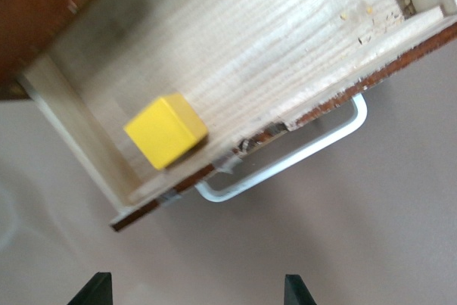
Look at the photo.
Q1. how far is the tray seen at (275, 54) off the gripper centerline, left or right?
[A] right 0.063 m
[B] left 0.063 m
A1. [A] right 0.063 m

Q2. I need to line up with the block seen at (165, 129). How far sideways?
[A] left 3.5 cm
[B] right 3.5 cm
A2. [A] left 3.5 cm

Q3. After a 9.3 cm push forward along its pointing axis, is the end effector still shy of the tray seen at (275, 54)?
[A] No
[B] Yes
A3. [B] Yes

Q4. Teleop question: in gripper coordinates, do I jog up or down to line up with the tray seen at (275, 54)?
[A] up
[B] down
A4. [A] up

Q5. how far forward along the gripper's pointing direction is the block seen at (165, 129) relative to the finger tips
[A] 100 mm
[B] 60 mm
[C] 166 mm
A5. [A] 100 mm

